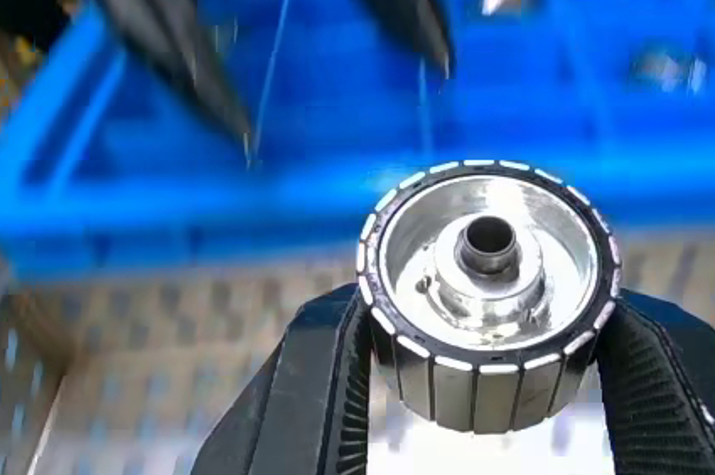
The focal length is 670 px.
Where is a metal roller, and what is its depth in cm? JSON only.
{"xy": [491, 258], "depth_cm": 8.4}
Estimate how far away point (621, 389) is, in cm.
8.5
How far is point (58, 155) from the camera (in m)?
0.21
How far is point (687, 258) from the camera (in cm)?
18.0
